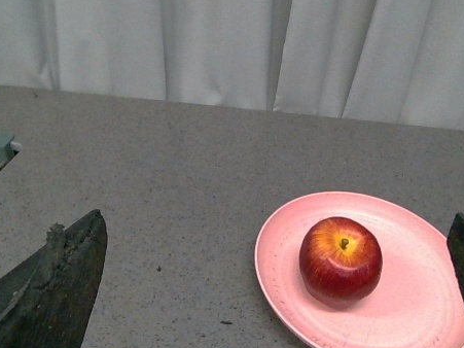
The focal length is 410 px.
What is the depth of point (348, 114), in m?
0.743
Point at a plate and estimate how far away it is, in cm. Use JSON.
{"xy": [408, 328], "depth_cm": 39.1}
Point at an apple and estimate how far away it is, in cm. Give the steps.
Position in the image: (341, 256)
Edge pixels: (341, 217), (341, 306)
Span in pixels = 306 − 217 = 89 px
True span ≈ 8.3 cm
Depth = focal length × true span / span in pixels = 410 × 8.3 / 89 = 38.2 cm
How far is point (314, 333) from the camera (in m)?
0.378
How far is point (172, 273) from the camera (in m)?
0.438
